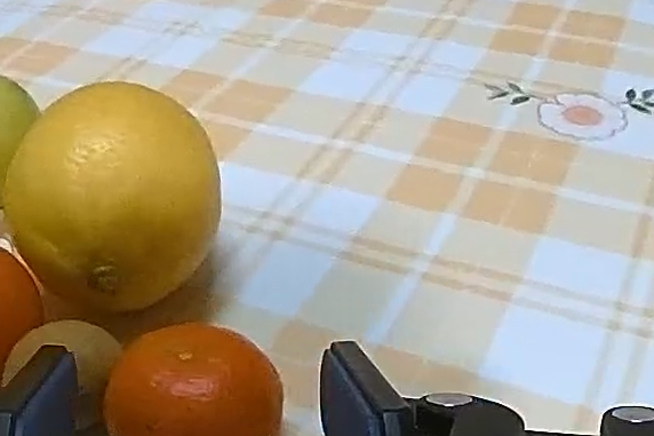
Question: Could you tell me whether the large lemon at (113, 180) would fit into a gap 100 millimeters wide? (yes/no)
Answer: Yes.

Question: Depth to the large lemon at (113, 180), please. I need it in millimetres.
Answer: 196 millimeters.

